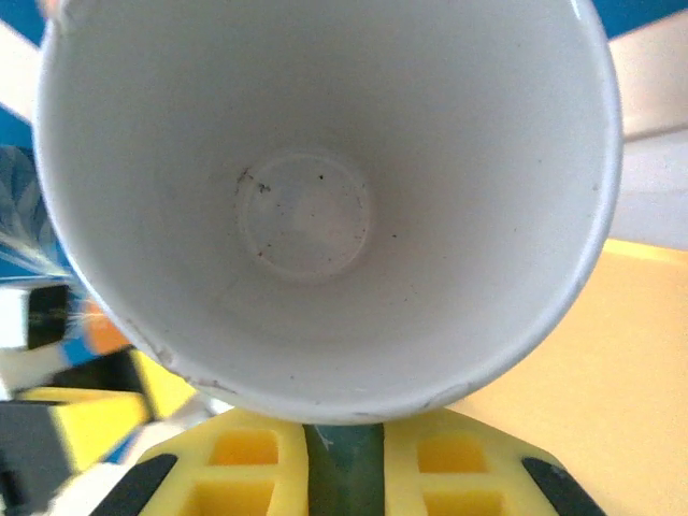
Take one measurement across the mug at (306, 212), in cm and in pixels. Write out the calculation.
Physical span: about 7.6 cm
Endpoints: (49, 212), (612, 212)
Span in pixels = 612 - 49 = 563 px
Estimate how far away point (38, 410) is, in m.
0.21
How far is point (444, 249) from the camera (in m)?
0.10
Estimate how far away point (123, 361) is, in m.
0.32
